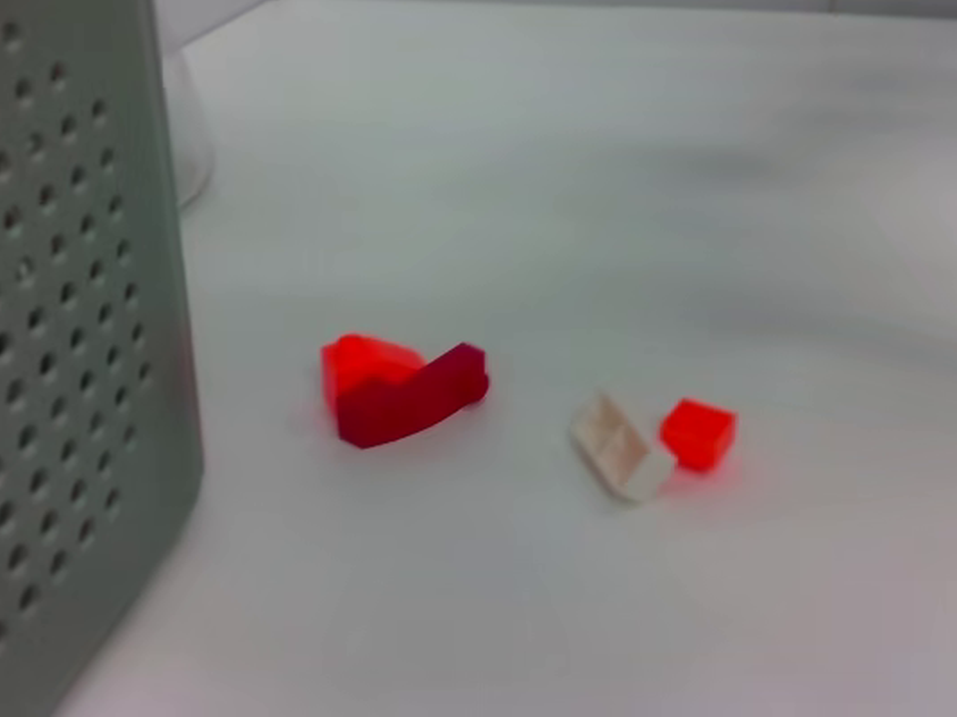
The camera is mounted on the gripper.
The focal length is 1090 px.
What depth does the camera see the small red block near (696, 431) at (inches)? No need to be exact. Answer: 12 in
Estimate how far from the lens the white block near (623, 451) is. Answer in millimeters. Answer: 291 mm
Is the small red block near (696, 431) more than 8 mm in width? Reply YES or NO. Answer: YES
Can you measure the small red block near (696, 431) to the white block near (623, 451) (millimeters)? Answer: 21 mm
